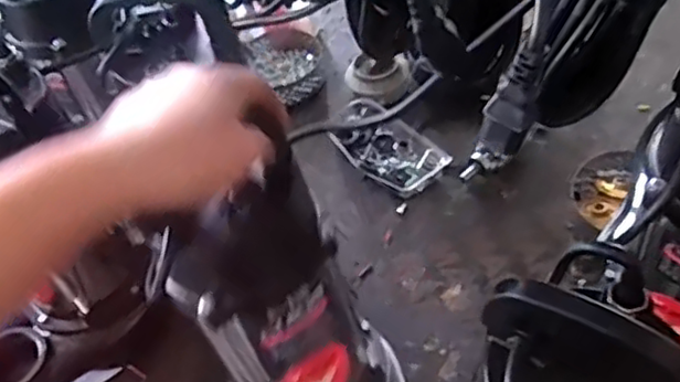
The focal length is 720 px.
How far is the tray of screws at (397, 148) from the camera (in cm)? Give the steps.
Endpoints: (336, 113), (432, 182)
Real span ≈ 15.4 cm
Apparent span = √((432 - 336)² + (182 - 113)²) = 118 px
Distance from the camera = focal length · real span / apparent span = 720 · 15.4 / 118 = 94.0 cm
